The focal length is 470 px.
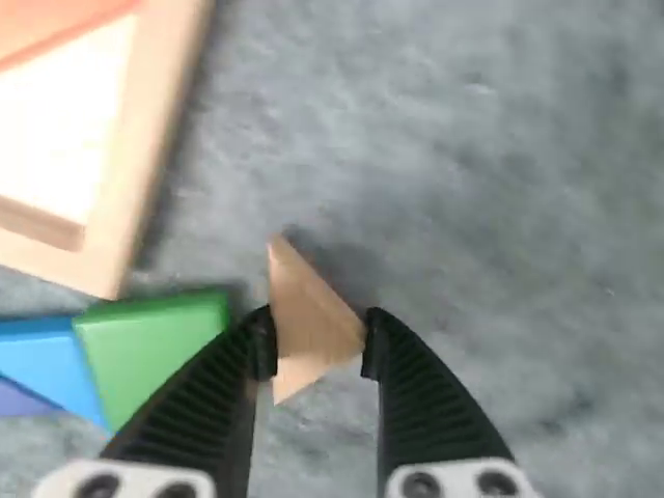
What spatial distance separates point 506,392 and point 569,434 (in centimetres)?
2.5

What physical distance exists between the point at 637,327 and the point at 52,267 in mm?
143

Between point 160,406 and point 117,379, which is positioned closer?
point 160,406

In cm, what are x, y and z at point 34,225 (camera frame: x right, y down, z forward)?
(-6.3, -0.4, 10.2)

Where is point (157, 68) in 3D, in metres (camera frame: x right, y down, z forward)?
(-0.031, -0.032, 0.087)

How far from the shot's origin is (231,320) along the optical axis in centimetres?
12.3

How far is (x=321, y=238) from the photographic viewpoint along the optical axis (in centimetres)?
11.4

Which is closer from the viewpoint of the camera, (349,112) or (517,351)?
(349,112)

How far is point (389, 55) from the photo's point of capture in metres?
0.10

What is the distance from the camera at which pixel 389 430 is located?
0.09 m

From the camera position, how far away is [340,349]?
0.11 metres

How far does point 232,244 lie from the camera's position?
0.376 ft

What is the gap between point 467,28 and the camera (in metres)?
0.09

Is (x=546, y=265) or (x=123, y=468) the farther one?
(x=546, y=265)

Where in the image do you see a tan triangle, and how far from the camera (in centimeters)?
[296,281], 10.9 centimeters

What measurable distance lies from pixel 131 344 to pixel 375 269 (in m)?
0.06

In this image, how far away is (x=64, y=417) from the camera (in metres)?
0.14

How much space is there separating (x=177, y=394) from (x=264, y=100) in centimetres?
6.2
